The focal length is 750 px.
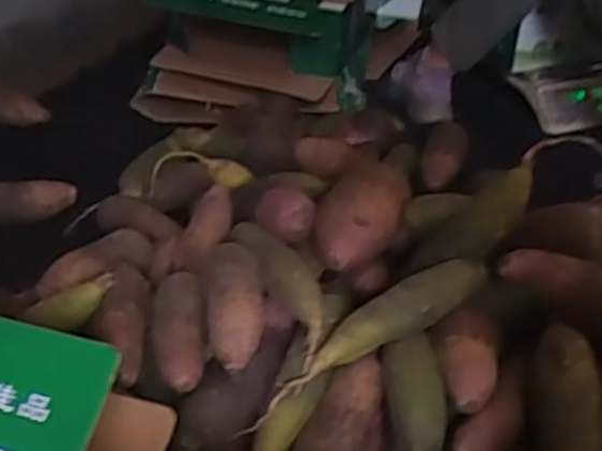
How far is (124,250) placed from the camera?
0.925m

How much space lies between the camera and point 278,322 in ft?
2.709

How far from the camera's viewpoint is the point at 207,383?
29.94 inches

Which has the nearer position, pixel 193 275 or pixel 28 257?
pixel 193 275

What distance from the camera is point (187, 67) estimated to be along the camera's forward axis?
136.5 centimetres

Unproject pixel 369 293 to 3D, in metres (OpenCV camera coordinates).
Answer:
(0.081, 0.080, 0.898)

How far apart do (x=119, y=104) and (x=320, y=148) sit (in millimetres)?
567

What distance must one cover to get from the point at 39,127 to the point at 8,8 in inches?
9.44

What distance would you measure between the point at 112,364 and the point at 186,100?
0.935 meters

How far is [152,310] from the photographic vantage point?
814 mm

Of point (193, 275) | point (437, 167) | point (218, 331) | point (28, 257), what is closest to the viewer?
point (218, 331)

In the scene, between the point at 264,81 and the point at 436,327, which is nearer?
the point at 436,327

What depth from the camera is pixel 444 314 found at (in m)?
0.779

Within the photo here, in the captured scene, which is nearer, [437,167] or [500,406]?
[500,406]

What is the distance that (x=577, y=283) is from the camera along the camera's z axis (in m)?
0.759

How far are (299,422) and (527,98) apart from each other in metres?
1.186

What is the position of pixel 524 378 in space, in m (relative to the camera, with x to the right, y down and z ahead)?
(0.224, 0.154, 0.768)

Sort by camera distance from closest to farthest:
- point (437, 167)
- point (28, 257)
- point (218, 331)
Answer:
1. point (218, 331)
2. point (28, 257)
3. point (437, 167)

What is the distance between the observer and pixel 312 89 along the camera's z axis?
1377 millimetres

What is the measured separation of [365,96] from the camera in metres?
1.483

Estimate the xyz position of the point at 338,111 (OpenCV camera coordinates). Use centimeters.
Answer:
(7.1, -21.8, 144.9)

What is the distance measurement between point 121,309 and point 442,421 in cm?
34.3

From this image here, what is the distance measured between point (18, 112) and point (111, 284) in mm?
735
